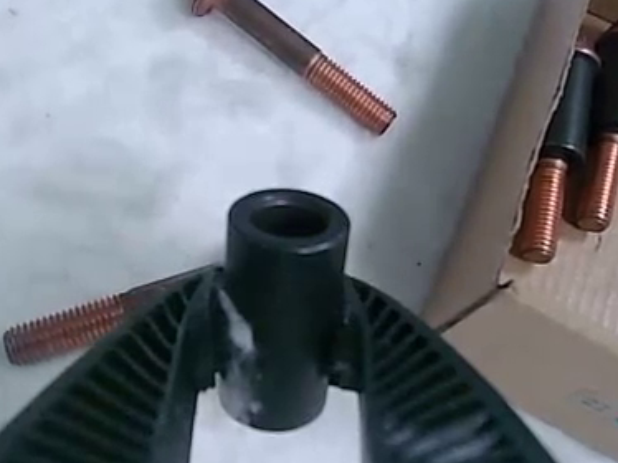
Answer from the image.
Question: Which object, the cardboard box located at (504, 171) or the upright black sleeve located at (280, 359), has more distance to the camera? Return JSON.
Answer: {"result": "cardboard box"}

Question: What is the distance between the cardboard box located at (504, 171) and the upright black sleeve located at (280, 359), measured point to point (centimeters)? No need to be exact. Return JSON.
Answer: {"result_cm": 10}

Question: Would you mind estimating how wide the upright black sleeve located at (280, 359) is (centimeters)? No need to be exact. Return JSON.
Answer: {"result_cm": 2}

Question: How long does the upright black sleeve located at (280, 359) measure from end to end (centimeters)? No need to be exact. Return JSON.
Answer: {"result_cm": 4}

